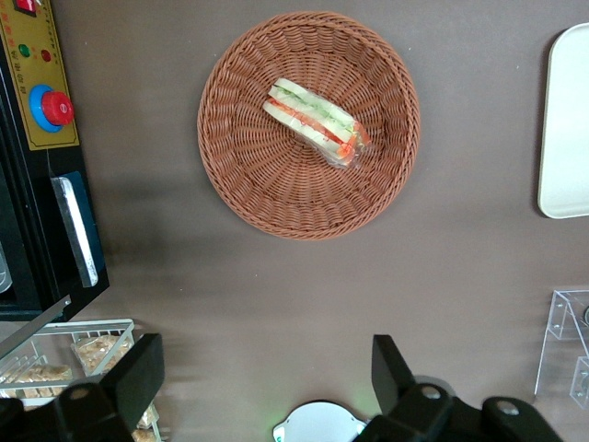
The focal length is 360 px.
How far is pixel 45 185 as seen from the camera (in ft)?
1.467

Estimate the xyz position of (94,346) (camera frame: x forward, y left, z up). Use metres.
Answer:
(0.619, 0.354, -0.211)

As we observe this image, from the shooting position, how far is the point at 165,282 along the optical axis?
0.616m

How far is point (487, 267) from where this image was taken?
586mm

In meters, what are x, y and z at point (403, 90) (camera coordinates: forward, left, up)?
(0.443, -0.133, 0.168)

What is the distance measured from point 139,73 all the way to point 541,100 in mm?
569

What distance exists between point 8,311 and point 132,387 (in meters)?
0.477

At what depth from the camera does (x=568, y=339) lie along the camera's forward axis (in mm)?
625

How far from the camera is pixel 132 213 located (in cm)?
57.5

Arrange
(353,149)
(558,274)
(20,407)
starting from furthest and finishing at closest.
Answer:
1. (558,274)
2. (353,149)
3. (20,407)

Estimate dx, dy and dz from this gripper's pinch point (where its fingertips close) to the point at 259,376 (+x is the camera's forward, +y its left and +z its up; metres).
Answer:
(0.512, 0.060, -0.233)

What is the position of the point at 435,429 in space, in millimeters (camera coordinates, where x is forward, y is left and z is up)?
(90, -35, -52)

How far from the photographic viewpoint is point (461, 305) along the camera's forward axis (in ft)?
2.002

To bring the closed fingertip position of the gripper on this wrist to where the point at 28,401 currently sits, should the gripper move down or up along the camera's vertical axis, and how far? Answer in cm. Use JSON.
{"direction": "down", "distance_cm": 18.8}

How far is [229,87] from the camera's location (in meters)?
0.480

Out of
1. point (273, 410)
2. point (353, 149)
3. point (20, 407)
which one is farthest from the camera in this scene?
point (273, 410)

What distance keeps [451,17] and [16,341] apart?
666mm

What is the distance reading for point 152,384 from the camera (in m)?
0.139

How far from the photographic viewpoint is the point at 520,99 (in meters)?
0.499

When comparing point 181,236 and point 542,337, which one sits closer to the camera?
point 181,236

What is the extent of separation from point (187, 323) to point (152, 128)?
341mm

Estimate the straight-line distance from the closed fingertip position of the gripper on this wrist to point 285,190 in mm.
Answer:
391

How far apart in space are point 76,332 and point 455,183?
694mm

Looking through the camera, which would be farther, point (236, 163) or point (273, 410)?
point (273, 410)

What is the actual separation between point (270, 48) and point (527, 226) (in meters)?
0.472

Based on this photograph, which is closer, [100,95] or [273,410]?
[100,95]

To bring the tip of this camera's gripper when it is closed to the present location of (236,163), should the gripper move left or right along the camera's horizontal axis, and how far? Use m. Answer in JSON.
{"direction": "left", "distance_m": 0.077}
